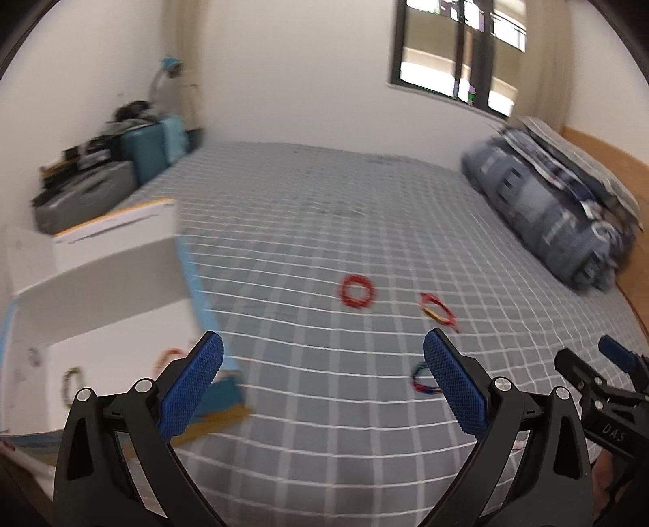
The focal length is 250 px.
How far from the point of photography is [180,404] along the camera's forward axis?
6.4 cm

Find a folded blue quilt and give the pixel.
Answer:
(556,211)

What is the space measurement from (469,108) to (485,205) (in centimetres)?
53.6

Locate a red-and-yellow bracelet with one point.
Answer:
(438, 310)

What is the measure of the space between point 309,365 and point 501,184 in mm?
1010

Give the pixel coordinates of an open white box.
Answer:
[102,284]

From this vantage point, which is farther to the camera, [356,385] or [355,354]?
[355,354]

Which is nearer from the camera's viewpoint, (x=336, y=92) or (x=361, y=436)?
(x=361, y=436)

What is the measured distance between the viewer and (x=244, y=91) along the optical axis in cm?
99.8

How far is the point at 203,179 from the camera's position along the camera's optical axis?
842mm

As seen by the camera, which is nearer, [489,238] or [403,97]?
[489,238]

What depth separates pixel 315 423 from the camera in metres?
0.243

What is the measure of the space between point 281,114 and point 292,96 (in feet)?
0.365

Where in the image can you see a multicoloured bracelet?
[422, 379]

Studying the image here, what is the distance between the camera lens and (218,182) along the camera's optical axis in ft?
2.726

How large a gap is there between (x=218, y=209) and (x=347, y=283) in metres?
0.455

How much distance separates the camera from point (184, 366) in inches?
2.97

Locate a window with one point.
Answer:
(458, 53)

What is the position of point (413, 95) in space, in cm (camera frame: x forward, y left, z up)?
(95.2, -44.1, 83.4)

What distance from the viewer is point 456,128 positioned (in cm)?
100.6

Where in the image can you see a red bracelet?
[357,292]

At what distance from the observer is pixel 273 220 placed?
634mm

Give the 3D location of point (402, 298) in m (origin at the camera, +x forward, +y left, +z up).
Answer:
(0.426, -0.142, -0.057)
